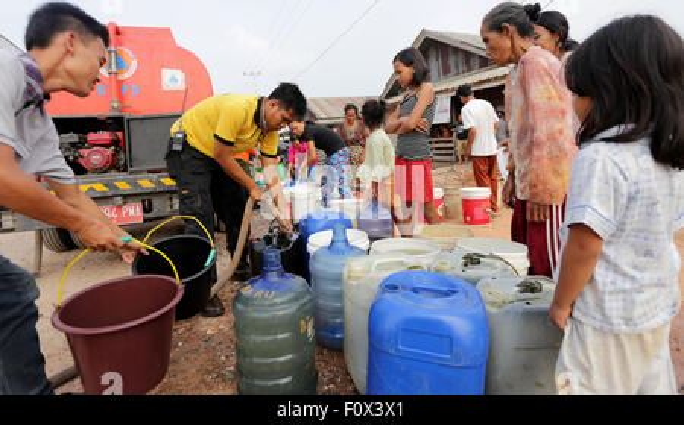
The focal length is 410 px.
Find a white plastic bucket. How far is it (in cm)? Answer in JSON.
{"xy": [499, 249], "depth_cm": 162.1}
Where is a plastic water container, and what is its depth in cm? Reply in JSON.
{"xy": [275, 333], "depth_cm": 134.4}
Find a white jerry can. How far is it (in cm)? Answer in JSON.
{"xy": [362, 302], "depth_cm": 136.5}
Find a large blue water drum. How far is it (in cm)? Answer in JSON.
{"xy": [427, 337], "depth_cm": 107.3}
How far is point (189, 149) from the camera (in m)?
2.155
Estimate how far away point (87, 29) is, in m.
1.226
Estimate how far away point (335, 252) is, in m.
1.653
